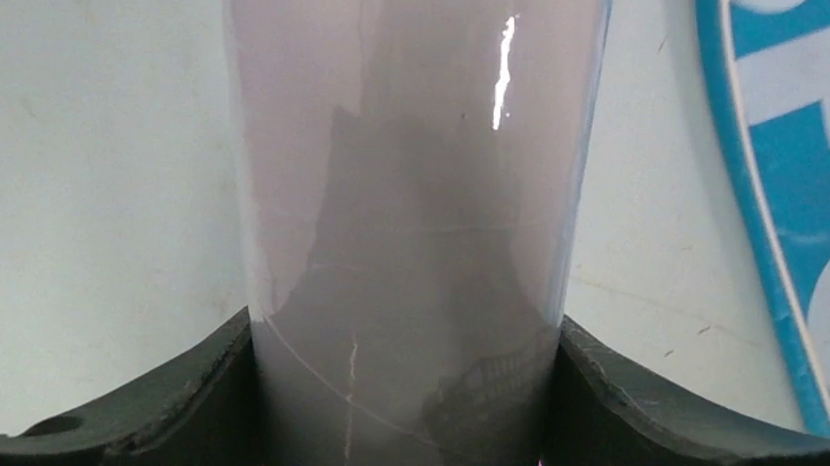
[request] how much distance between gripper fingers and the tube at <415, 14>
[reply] The distance separating the tube at <415, 14> from the fingertips is 3.7 inches.
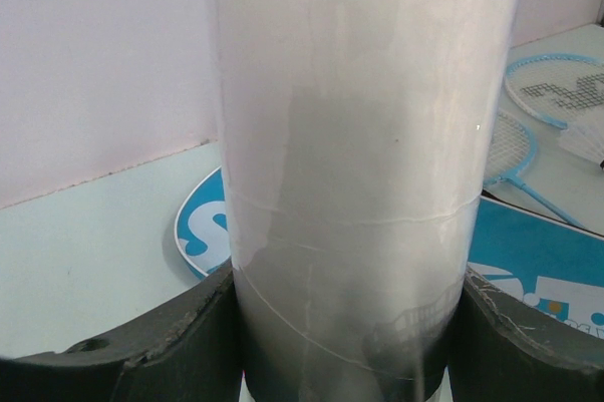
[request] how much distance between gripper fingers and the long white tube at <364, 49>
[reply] The distance separating the long white tube at <364, 49> from the fingertips is 3.6 inches.
